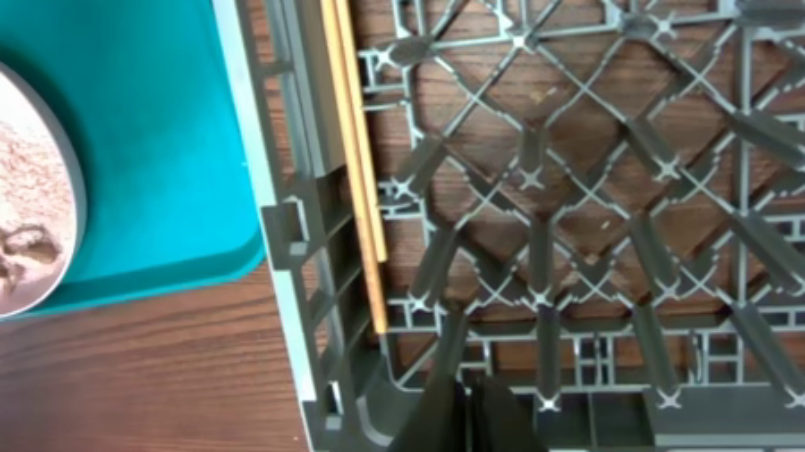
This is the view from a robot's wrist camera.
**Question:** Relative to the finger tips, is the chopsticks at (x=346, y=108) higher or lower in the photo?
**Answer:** higher

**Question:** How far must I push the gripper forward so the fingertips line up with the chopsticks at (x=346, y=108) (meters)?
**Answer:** approx. 0.218 meters

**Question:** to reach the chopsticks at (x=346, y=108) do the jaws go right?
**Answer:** no

